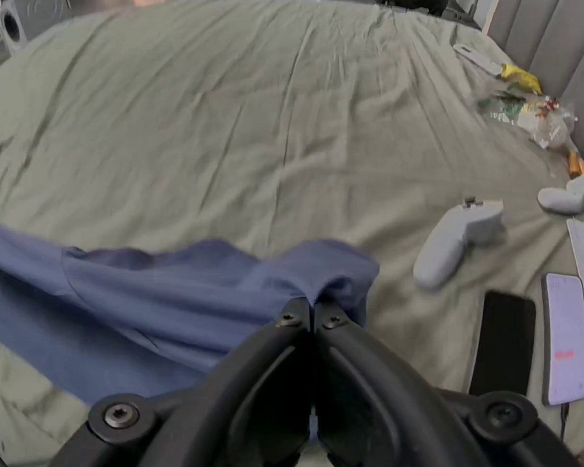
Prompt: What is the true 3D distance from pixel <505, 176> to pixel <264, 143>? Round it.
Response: About 35 centimetres.

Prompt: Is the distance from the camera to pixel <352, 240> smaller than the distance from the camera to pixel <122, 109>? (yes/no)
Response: yes

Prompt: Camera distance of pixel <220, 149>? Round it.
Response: It's roughly 33 centimetres from the lens.

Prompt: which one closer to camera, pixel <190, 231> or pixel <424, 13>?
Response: Pixel <190, 231> is closer.

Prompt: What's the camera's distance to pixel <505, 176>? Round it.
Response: About 31 centimetres.

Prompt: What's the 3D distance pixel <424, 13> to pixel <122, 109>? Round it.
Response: They're about 267 centimetres apart.

